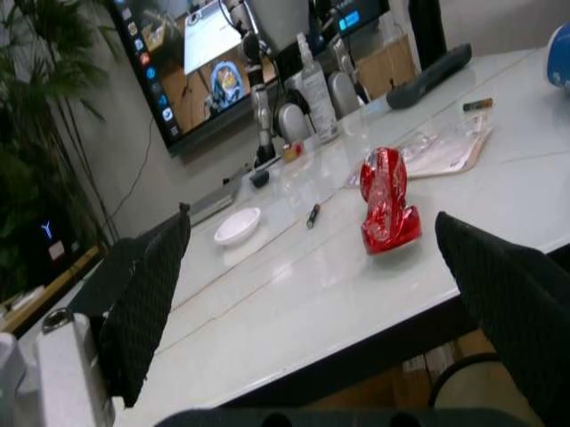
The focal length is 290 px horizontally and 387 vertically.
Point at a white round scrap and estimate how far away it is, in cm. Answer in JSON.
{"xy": [237, 225], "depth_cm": 55.2}
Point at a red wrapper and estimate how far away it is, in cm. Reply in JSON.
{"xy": [387, 200], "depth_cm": 29.5}
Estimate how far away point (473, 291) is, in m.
0.100
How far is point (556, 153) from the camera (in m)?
0.286
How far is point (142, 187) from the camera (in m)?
2.606
